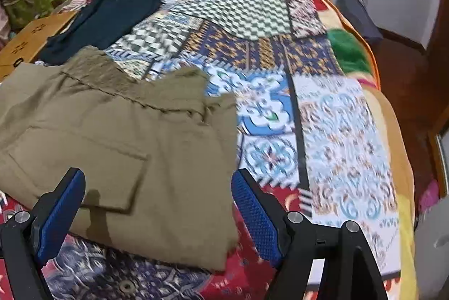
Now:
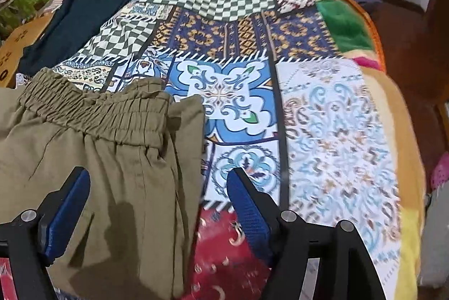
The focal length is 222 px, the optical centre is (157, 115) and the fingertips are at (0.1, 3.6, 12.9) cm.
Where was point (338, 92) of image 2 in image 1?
[342, 100]
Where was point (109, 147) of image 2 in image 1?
[156, 114]
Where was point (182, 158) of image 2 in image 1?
[222, 135]
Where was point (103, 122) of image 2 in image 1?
[149, 94]
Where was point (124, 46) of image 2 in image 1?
[160, 47]
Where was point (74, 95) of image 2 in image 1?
[118, 72]
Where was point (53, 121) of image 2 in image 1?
[99, 89]
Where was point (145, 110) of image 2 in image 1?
[190, 86]
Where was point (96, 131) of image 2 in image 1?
[143, 101]
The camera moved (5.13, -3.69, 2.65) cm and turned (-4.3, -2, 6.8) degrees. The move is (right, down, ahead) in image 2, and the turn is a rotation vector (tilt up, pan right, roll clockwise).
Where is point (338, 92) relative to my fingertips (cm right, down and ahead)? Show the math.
Same point in image 1: (342, 100)
Lens distortion: too large to triangulate
Depth ≈ 16.1 cm
Right of the camera ≈ 17.5 cm
Down from the camera ≈ -2.2 cm
Offset = (right, down, depth) − fingertips = (17.5, -2.2, 16.1) − (0.1, 3.6, 12.9) = (17.4, -5.8, 3.2) cm
Between the fingers? no
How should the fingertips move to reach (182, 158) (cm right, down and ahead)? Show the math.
Same point in image 1: (222, 135)
Lens distortion: small
With the camera's turn undone = (222, 135) rotated by (4.3, 2, -6.8) degrees = (231, 110)
Parallax in x = 231 − 182 = 49 px
Pixels from centre = 231 − 157 = 74 px
Depth = (focal length × move right − pixels from centre × move ahead) / parallax = (222 × 5.13 − 74 × 2.65) / 49 = (1138.86 − 196.1) / 49 = 942.76 / 49 = 19.2 cm
Right of the camera = (x − centre x) × depth / focal length = (182 − 157) × 19.2 / 222 = 2.2 cm
Down from the camera = (y − centre y) × depth / focal length = (158 − 115) × 19.2 / 222 = 3.7 cm
Offset = (right, down, depth) − fingertips = (2.2, 3.7, 19.2) − (0.1, 3.6, 12.9) = (2.1, 0.1, 6.3) cm
Between the fingers? no
